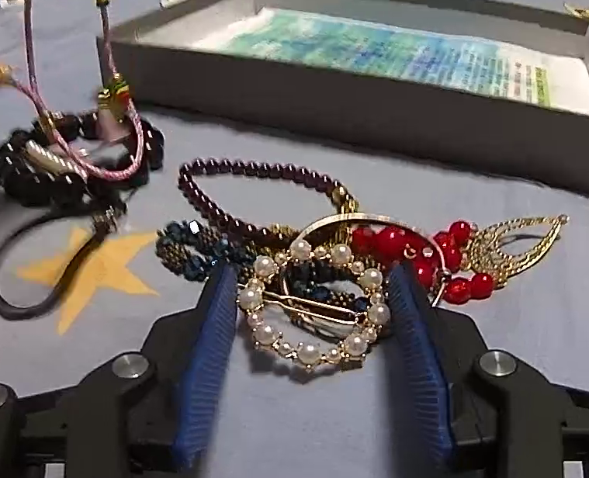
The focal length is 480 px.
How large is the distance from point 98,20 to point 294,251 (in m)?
0.351

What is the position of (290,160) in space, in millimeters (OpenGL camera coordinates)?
(-2, 34, -202)

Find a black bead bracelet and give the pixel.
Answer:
[28,179]

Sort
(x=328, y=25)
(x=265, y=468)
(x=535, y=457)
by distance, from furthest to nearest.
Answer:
(x=328, y=25), (x=265, y=468), (x=535, y=457)

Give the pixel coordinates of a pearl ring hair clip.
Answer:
[315,311]

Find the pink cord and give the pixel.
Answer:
[106, 52]

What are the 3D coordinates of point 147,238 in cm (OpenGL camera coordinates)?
(-5.1, -0.1, -16.3)

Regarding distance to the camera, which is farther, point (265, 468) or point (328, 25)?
point (328, 25)

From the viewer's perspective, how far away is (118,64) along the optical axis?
0.790 ft

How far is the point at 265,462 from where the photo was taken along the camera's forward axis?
0.103 meters

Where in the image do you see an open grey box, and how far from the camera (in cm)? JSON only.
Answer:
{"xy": [377, 109], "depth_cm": 19.4}

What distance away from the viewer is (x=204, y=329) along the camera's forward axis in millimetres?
95

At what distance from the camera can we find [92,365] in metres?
0.122

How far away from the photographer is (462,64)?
0.285 metres

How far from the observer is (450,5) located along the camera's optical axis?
316 millimetres

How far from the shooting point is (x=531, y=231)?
6.18 inches

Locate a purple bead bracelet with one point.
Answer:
(253,167)

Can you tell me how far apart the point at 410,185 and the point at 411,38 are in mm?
195

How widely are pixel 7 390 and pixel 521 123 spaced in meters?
0.186

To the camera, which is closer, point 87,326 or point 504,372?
point 504,372

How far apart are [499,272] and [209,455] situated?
0.327 ft

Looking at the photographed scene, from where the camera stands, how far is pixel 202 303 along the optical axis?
0.104m
